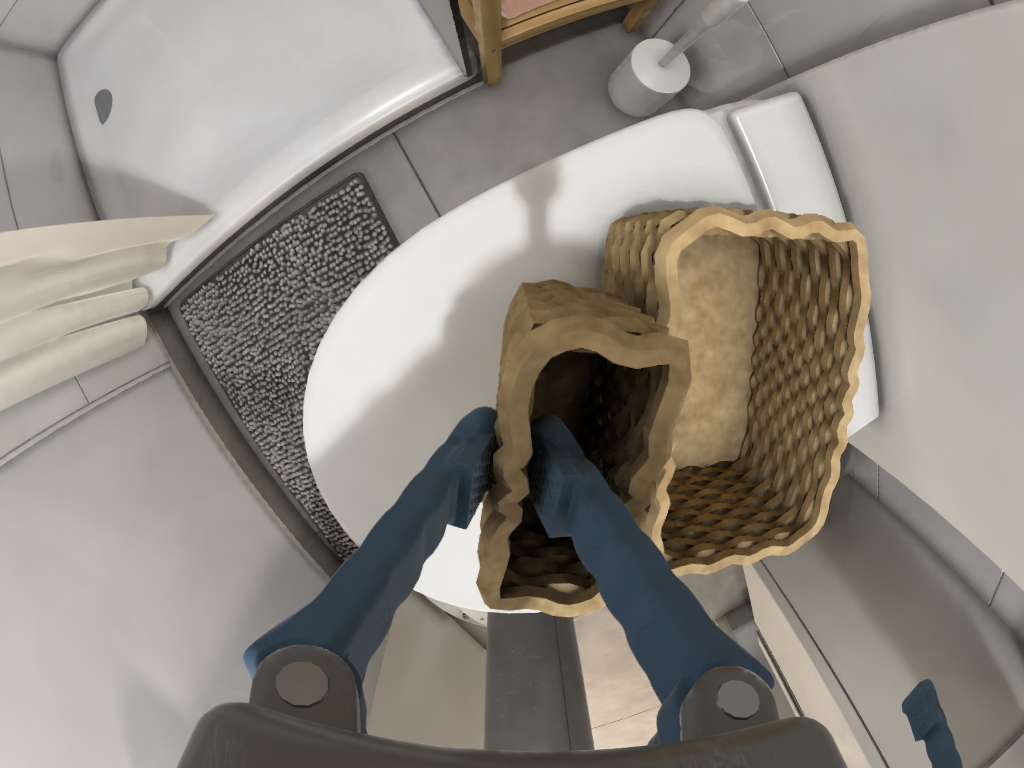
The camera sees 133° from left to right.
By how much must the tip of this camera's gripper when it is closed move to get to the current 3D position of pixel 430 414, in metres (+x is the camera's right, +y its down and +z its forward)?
(-0.058, -0.003, 0.137)

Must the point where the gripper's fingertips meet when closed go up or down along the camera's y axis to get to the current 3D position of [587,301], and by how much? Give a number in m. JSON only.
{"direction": "up", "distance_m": 0.056}

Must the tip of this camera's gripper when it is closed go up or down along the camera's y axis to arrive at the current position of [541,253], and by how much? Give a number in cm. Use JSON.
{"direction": "up", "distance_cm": 10.9}

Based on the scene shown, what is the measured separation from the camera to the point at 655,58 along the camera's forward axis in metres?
0.489

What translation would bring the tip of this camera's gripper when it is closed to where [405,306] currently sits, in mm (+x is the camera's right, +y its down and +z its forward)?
(-71, -77, 111)

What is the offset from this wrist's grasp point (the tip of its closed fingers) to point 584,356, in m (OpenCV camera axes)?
(0.037, -0.039, 0.050)

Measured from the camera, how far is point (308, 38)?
527 millimetres

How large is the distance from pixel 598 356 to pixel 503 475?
0.104 meters

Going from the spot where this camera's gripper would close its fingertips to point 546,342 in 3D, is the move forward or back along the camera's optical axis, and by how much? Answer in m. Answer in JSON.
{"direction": "back", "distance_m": 0.050}

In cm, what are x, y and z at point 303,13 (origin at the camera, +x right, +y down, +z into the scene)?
(-35.7, -63.5, 50.8)

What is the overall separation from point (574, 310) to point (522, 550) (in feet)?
0.373

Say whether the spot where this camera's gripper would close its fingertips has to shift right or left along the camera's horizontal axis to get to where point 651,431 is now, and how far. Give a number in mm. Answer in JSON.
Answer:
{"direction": "right", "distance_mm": 45}

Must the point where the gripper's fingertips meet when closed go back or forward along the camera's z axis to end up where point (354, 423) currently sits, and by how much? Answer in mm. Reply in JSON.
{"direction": "forward", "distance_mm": 138}

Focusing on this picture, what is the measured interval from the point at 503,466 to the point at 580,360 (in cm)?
10.3

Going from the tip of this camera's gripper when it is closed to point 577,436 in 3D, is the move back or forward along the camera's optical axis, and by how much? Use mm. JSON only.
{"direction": "forward", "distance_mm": 65}

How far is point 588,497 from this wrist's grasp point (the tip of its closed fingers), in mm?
52

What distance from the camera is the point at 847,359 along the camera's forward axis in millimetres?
191

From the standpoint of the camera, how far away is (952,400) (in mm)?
243

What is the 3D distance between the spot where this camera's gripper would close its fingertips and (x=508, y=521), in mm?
36

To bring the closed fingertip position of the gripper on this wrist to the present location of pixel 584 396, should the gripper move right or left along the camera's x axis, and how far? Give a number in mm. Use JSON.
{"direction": "right", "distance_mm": 39}
